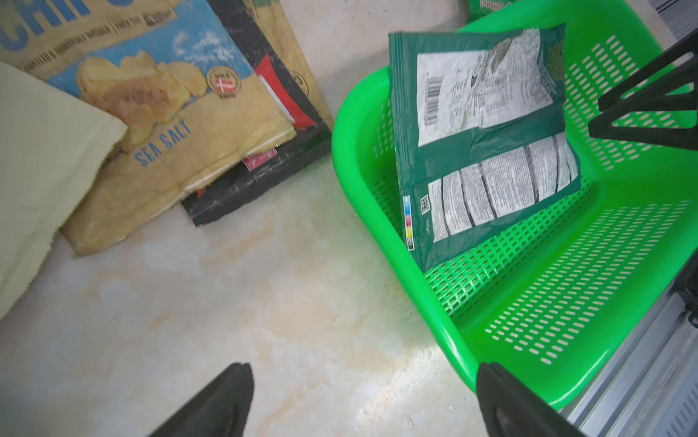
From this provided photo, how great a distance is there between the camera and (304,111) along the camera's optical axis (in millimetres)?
252

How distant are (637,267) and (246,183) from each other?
36.8cm

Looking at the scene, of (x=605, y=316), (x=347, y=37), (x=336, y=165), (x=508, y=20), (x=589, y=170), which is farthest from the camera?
(x=589, y=170)

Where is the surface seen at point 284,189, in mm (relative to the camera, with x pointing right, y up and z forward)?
(-75, 39, 253)

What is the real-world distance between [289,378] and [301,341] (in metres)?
0.031

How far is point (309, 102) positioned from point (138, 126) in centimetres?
15.1

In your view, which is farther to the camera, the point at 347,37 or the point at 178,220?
the point at 347,37

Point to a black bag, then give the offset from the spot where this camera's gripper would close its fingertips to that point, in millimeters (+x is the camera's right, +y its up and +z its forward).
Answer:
(234,192), offset (-115, 84, 134)

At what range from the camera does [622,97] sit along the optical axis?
0.244 m

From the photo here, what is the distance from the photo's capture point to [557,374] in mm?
178

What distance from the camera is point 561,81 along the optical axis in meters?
0.266

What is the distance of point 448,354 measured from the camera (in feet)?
0.529

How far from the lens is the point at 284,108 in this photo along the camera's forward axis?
24.8 centimetres

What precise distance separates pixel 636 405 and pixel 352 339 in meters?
0.357

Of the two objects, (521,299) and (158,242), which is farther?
(521,299)

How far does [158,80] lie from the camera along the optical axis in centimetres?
21.3

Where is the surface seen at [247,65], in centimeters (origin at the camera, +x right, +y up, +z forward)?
(-10.6, 15.0, 23.7)

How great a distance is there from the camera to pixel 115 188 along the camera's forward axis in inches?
8.11
